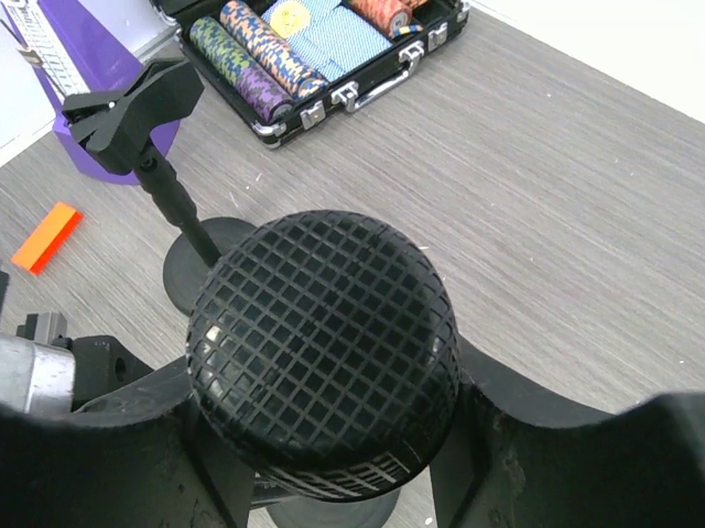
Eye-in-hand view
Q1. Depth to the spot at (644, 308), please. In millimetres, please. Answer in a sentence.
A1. From the lens, the spot at (644, 308) is about 435 mm away.

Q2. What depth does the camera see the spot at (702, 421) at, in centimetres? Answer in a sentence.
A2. The spot at (702, 421) is at a depth of 3.3 cm.

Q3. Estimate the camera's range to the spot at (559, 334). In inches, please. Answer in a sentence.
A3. The z-distance from the camera to the spot at (559, 334) is 16.9 in.

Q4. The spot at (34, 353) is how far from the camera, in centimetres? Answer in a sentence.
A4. The spot at (34, 353) sits 9.6 cm from the camera.

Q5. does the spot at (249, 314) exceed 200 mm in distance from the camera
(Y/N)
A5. N

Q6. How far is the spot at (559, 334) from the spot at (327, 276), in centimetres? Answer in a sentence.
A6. A straight line from the spot at (559, 334) to the spot at (327, 276) would be 39.7 cm long.

